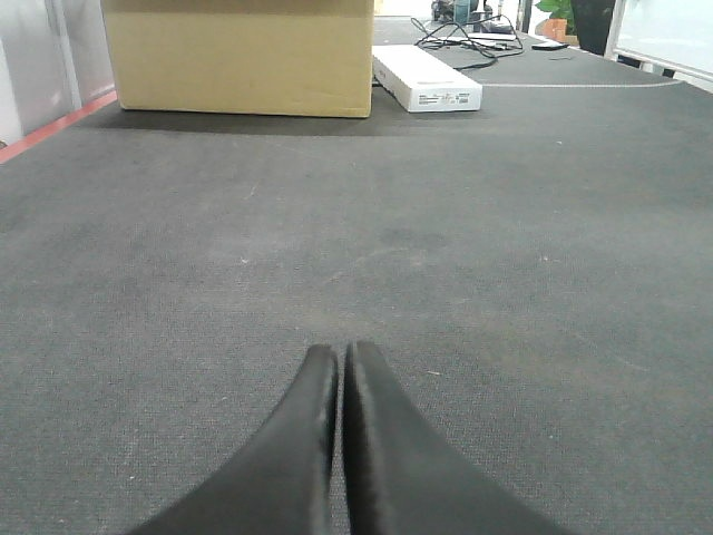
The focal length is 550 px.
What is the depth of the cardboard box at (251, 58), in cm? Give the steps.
True size ≈ 44.6 cm
Edges: (111, 58), (370, 58)
Size in pixels = 370 - 111 = 259 px
Depth = focal length * true size / size in pixels = 550 * 44.6 / 259 = 94.7 cm
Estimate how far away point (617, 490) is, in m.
0.287
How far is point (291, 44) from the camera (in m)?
0.935
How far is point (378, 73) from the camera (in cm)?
128.5
